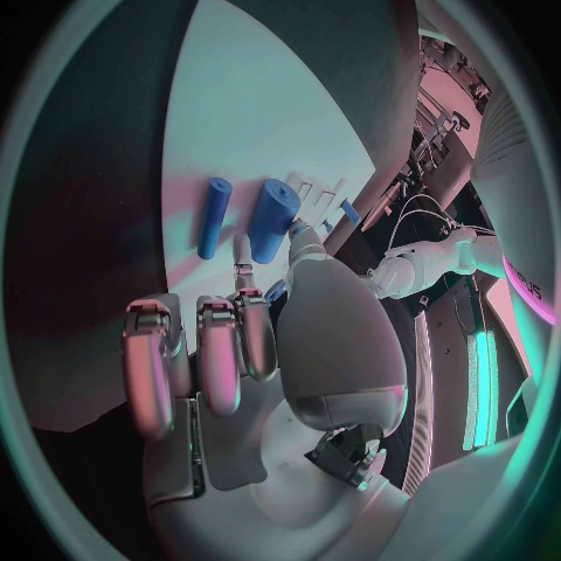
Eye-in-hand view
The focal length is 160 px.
**Depth estimate for the spot at (163, 234), please. I need it in cm.**
8.7

**Where in the image do you see a blue peg, and how far from the camera (in cm)? Answer "absent" if you can't see it.**
(272, 221), 12.4 centimetres

